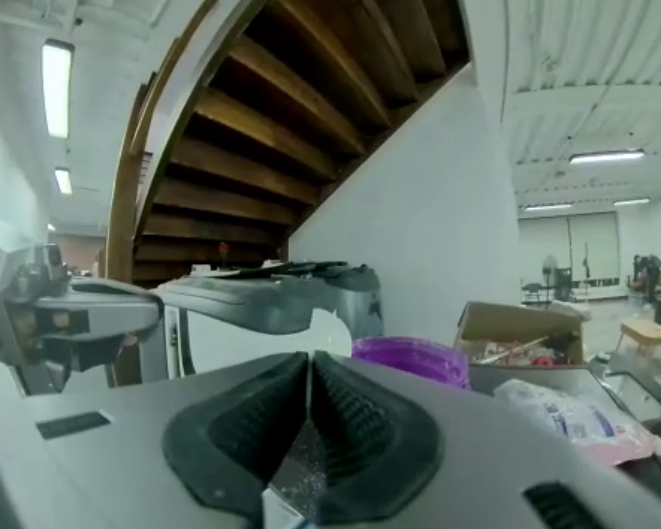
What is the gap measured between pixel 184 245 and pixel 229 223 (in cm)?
38.8

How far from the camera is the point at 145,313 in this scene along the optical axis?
5.98 inches

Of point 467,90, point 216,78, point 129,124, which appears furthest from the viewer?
point 467,90

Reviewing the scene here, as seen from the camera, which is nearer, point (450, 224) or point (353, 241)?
point (450, 224)

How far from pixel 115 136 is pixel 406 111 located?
8.284 feet

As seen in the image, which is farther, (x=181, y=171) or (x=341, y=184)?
(x=341, y=184)

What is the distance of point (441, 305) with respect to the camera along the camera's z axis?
4.883ft

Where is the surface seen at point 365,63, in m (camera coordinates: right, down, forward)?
(0.220, -1.142, 0.999)

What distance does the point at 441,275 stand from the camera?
147.2 cm

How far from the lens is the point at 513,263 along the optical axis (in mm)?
1283

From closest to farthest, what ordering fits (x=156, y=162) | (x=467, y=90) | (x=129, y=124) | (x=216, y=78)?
(x=216, y=78) → (x=156, y=162) → (x=129, y=124) → (x=467, y=90)

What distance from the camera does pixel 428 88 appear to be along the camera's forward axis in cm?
126.2

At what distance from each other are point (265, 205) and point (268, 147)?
0.586 metres

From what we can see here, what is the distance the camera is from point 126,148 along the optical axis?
0.974m

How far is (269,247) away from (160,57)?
1706 millimetres

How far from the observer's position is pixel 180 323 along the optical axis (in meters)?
0.535

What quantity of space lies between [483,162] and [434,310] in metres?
1.068

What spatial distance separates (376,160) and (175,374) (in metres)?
1.706

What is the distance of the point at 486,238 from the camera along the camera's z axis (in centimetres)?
132.9

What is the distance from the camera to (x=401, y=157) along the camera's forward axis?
149.5 centimetres

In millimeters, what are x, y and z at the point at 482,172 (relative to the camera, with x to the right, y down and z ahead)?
(1029, -593, 1288)

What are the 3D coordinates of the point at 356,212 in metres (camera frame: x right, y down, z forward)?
(0.204, -0.395, 1.698)

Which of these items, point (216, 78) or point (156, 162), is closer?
point (216, 78)
